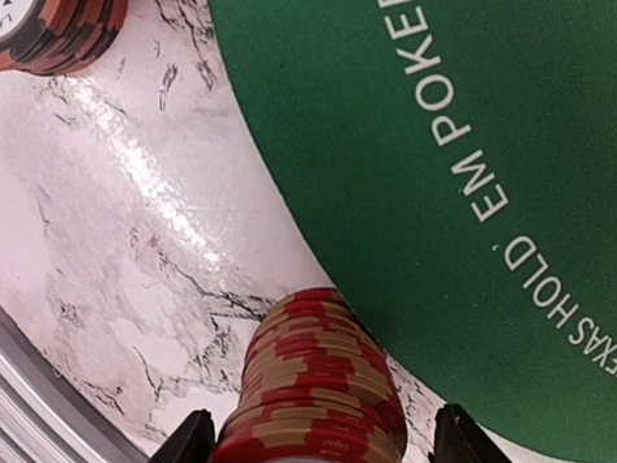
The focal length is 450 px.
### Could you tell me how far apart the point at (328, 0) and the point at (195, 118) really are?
1.8 inches

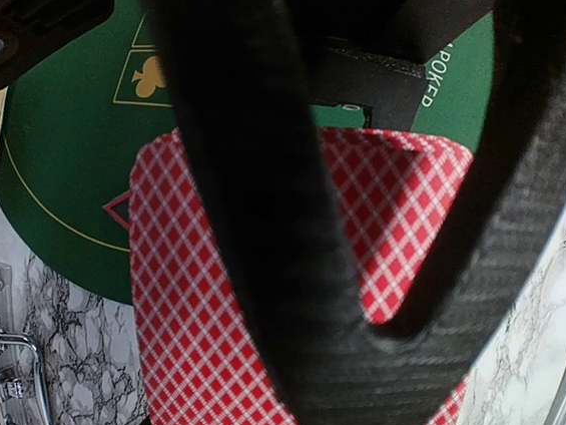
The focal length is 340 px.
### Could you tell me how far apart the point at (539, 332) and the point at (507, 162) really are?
9.3 inches

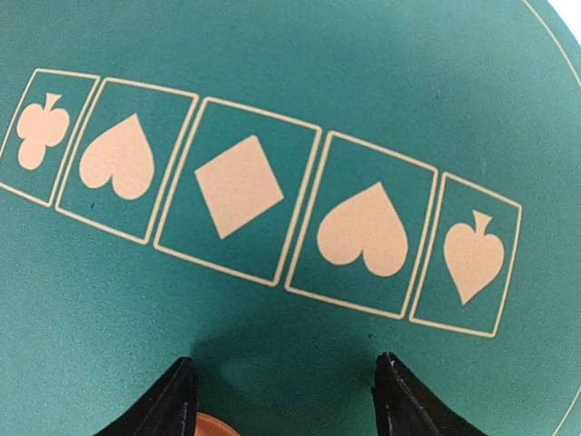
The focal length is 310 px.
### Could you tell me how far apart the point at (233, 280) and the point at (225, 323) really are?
0.6 inches

